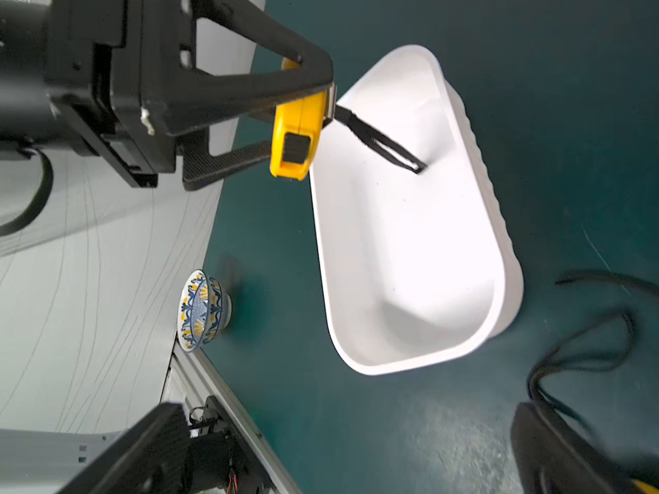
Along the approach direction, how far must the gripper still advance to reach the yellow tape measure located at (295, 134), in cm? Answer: 11.1
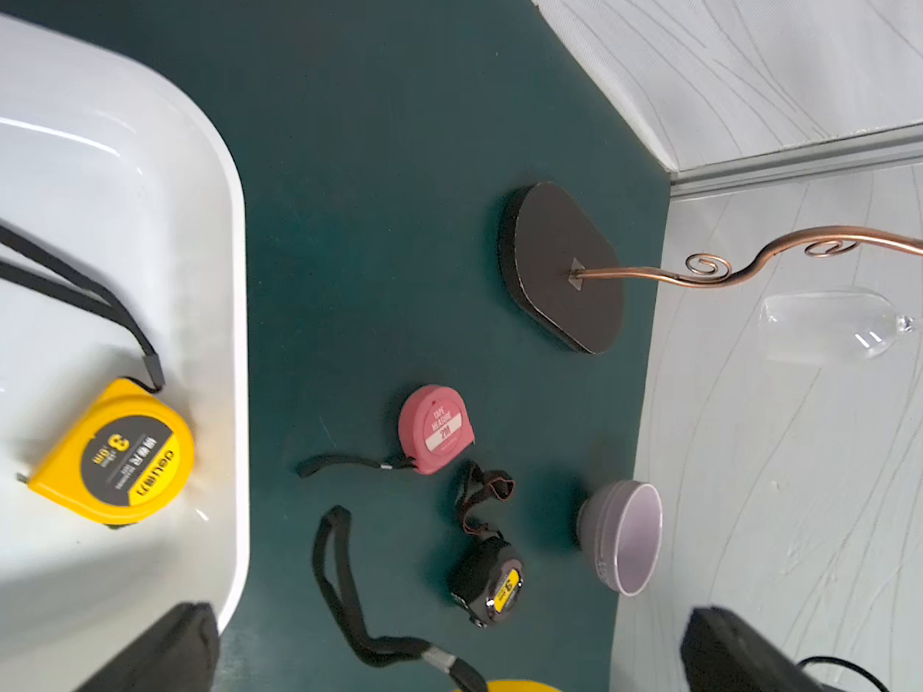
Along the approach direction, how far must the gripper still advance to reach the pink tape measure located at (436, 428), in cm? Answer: 24.5
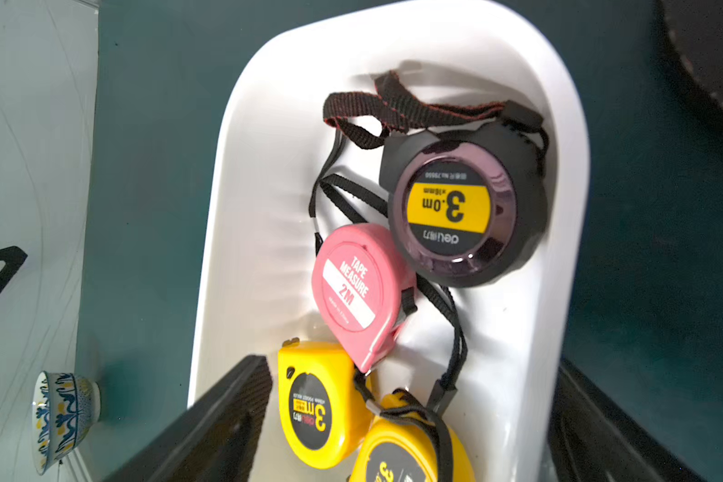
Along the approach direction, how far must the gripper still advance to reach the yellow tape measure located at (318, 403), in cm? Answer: 3.7
